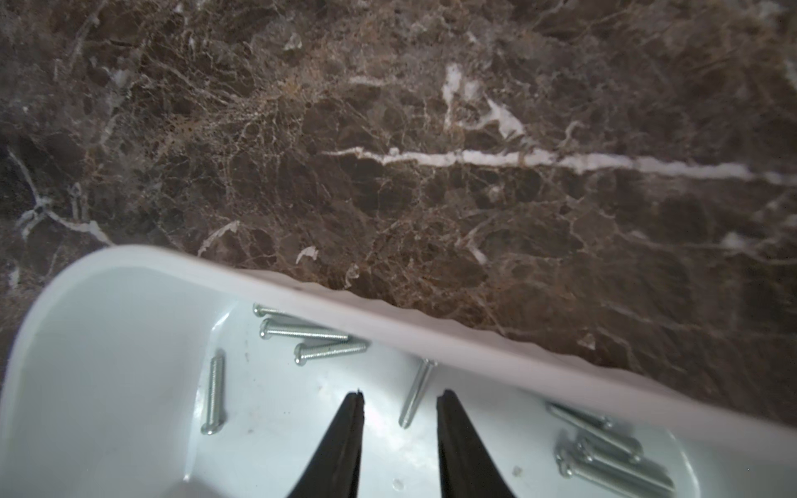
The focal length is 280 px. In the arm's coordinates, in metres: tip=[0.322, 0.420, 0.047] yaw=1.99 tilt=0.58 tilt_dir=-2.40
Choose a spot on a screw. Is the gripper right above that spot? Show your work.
Screw: at (214, 422)
Spot straight below the gripper: (410, 378)
Offset right in the image ≈ -0.098 m
Offset up in the image ≈ -0.026 m
Image right, in the arm's axes = (cos(yaw), sin(yaw)) = (cos(1.99), sin(1.99)) = (-0.407, 0.913)
Image up, in the arm's axes = (-sin(yaw), cos(yaw)) = (-0.913, -0.407)
Move = offset right * image right + offset up * image up = -0.098 * (-0.407, 0.913) + (-0.026) * (-0.913, -0.407) = (0.064, -0.079) m
Goal = tip + move = (0.322, 0.420) + (0.064, -0.079) = (0.386, 0.341) m
Length of the move = sqrt(0.064^2 + (-0.079)^2) = 0.102 m
Lined up (within 0.02 m)? 0.102 >= 0.02, so no
